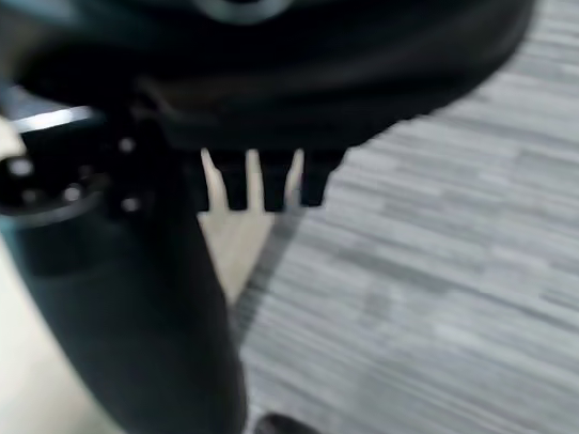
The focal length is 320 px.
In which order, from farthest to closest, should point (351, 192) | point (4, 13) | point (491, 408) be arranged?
point (351, 192)
point (491, 408)
point (4, 13)

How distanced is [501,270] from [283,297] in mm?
431

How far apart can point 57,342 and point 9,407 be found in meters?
0.28

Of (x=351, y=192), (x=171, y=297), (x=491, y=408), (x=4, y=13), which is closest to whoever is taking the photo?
(x=4, y=13)

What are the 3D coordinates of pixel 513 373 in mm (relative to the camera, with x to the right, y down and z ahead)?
(383, 269, 571)

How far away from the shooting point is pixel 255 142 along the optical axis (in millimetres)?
71

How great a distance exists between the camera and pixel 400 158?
0.79m

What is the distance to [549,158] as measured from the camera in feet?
2.40

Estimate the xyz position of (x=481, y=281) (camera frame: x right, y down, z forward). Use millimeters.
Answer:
(371, 126, 645)

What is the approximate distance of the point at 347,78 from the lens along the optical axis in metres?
0.06

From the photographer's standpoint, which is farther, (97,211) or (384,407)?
(384,407)

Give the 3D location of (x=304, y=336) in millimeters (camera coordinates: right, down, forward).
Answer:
(30, 239, 647)

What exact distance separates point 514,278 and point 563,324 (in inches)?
4.03

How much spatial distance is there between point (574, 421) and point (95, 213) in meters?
0.76

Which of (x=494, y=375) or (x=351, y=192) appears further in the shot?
(x=351, y=192)

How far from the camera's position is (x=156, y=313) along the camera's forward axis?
75 millimetres

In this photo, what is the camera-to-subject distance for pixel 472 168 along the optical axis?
0.75 m

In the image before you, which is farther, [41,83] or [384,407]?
[384,407]

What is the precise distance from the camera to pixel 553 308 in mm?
605

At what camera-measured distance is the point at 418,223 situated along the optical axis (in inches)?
28.12

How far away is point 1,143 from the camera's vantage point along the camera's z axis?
37.1cm
